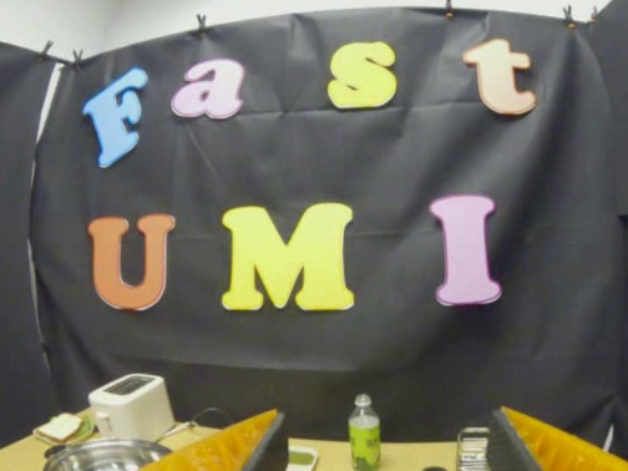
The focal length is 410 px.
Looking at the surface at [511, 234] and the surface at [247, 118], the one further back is the surface at [247, 118].
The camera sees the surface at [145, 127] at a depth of 1.165 m.
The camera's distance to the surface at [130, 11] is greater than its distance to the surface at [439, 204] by 0.461 m.
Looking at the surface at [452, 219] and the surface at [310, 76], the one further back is the surface at [310, 76].
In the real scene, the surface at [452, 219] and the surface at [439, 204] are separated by 0.055 m, point to point.
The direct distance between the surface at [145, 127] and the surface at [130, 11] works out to 0.887 m.
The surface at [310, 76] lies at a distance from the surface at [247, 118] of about 0.234 m.
